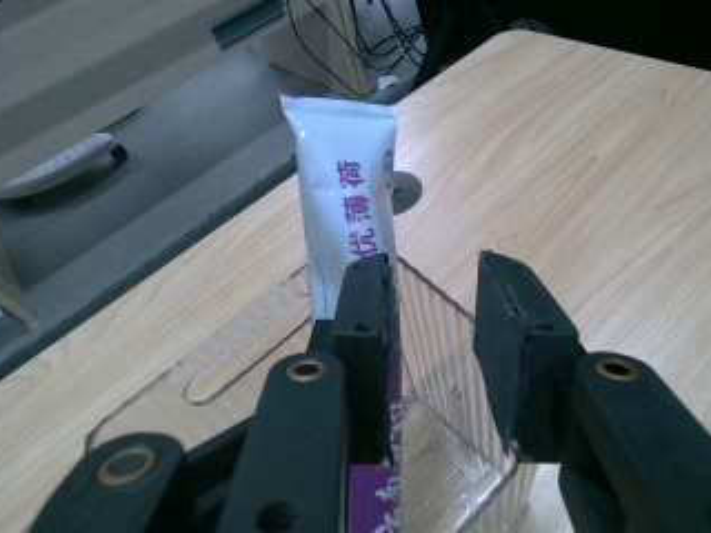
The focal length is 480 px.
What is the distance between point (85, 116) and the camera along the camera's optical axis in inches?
46.31

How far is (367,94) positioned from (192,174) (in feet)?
2.130

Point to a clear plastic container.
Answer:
(447,367)

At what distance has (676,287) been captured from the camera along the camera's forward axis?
0.826 feet

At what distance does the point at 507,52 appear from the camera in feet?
1.479

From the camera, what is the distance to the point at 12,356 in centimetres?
123.9

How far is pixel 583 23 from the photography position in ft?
4.124

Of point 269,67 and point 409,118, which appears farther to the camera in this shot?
point 269,67

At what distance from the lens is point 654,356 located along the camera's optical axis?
0.231 m

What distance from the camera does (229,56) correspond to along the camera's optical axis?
132.8 centimetres

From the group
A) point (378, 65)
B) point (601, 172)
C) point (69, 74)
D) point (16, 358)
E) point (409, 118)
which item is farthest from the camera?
point (378, 65)

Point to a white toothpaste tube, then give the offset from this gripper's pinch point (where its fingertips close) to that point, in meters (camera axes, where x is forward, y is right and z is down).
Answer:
(343,187), offset (0.025, -0.020, -0.030)

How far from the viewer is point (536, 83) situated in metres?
0.407

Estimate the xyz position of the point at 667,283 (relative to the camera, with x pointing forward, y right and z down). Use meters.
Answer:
(0.255, 0.172, 0.009)

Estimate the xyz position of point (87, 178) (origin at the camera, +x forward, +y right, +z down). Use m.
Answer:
(1.732, -0.930, -0.306)

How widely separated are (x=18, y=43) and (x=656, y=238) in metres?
1.241

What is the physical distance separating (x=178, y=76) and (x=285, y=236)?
110.0 centimetres

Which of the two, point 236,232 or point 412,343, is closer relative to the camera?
point 412,343

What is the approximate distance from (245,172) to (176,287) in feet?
4.067
